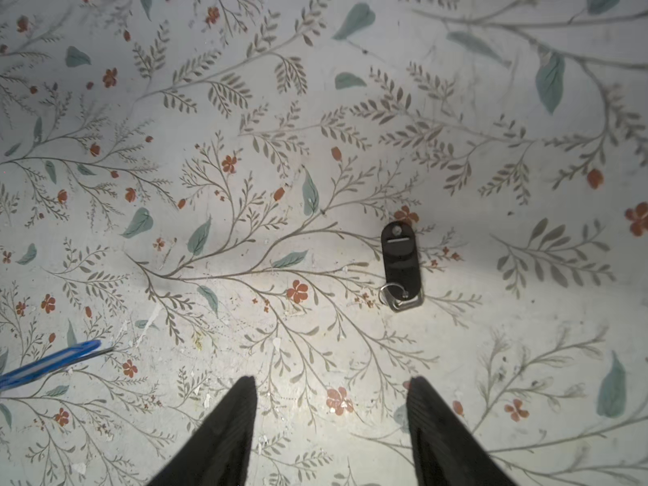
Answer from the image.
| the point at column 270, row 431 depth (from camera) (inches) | 8.0 |
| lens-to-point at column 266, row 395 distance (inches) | 8.1 |
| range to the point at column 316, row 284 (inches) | 7.7 |
